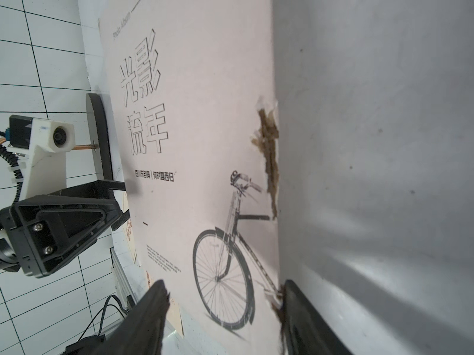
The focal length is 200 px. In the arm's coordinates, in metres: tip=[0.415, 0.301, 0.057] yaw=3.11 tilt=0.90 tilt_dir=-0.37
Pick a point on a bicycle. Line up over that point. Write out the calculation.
Bicycle: at (225, 261)
Going straight down, the gripper lands at: (241, 279)
Gap right in the picture ≈ -0.013 m
Gap up in the picture ≈ 0.004 m
Picture right, in the arm's axes = (cos(yaw), sin(yaw)) = (cos(3.11), sin(3.11)) = (-1.000, 0.032)
Picture up, in the arm's axes = (-sin(yaw), cos(yaw)) = (-0.032, -1.000)
Move = gap right · picture right + gap up · picture up = -0.013 · (-1.000, 0.032) + 0.004 · (-0.032, -1.000) = (0.013, -0.004) m
New position = tip + move = (0.415, 0.301) + (0.013, -0.004) = (0.428, 0.297) m
Length of the move = √(0.013² + (-0.004)²) = 0.014 m
Lined up before the move (within 0.02 m)? 0.014 < 0.02, so yes
